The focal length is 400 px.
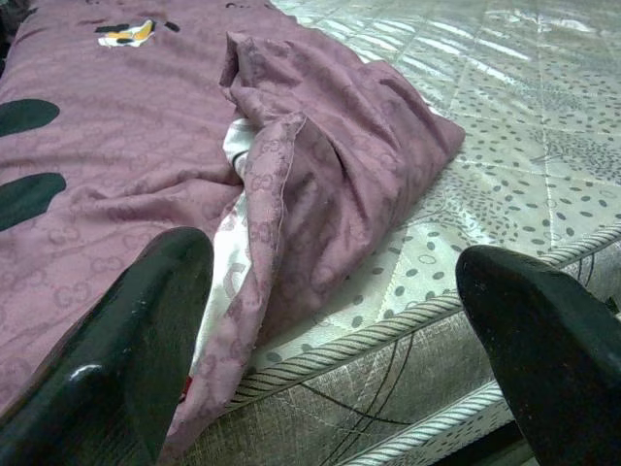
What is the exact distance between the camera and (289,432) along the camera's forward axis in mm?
198

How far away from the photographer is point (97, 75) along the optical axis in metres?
0.48

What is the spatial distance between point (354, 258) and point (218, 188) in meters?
0.10

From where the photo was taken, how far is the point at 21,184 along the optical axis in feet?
0.99

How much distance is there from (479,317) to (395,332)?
0.13m

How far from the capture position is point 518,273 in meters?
0.08

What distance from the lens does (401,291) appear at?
241mm

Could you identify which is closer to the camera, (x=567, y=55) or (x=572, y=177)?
(x=572, y=177)

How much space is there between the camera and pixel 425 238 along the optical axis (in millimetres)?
278

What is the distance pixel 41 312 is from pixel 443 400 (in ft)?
0.75

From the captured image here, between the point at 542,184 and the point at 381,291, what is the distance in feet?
0.62

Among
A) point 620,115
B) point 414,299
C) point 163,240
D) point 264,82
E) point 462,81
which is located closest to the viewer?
point 163,240

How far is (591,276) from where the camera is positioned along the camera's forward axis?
10.45 inches

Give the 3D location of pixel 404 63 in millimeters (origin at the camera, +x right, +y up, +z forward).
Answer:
(135, 242, 564)

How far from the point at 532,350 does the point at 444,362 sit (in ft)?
0.56

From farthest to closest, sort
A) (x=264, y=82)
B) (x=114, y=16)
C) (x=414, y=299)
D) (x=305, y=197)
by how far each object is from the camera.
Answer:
1. (x=114, y=16)
2. (x=264, y=82)
3. (x=414, y=299)
4. (x=305, y=197)

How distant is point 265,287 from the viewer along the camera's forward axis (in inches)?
6.42

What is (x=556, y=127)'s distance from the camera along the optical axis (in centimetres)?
40.9

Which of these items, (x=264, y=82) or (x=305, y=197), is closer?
(x=305, y=197)

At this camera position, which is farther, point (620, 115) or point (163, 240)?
point (620, 115)

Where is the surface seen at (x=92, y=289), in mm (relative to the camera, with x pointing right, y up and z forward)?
(-109, -29, 197)

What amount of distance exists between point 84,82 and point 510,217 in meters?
0.48

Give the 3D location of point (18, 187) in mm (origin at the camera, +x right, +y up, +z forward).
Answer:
(-221, 34, 300)
